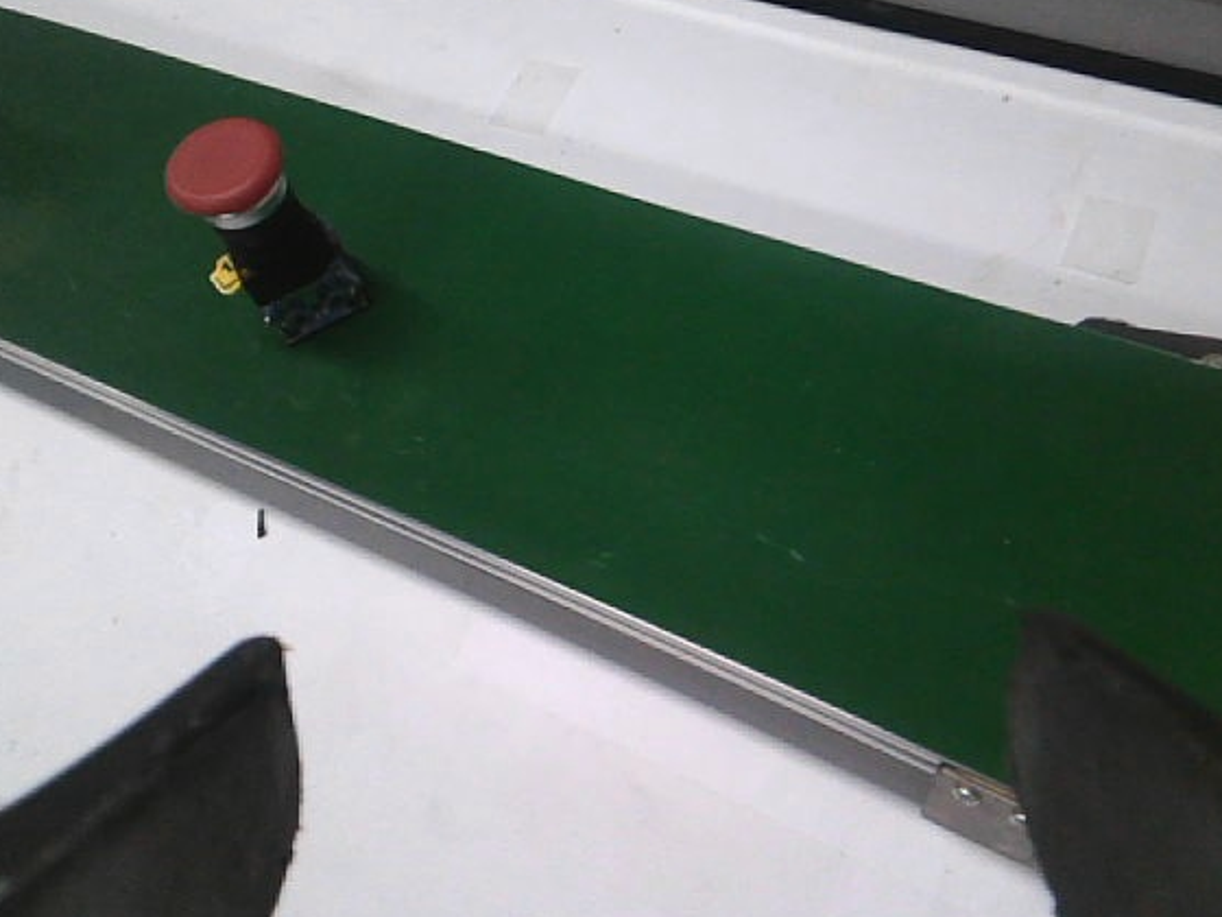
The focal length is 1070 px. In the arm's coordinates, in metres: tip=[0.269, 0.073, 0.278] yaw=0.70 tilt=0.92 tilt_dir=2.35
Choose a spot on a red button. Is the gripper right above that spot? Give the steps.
Red button: at (228, 164)
Spot straight below the gripper: below the picture
Error right in the picture ≈ -0.143 m
Error up in the picture ≈ 0.206 m
Picture right, in the arm's axes = (cos(yaw), sin(yaw)) = (cos(0.70), sin(0.70)) = (0.765, 0.644)
Picture up, in the arm's axes = (-sin(yaw), cos(yaw)) = (-0.644, 0.765)
Move = error right × picture right + error up × picture up = -0.143 × (0.765, 0.644) + 0.206 × (-0.644, 0.765) = (-0.242, 0.065) m
Target = tip + move = (0.269, 0.073) + (-0.242, 0.065) = (0.027, 0.138) m
Distance to move = √((-0.242)² + 0.065²) = 0.251 m
Lined up (within 0.02 m)? 0.251 ≥ 0.02, so no
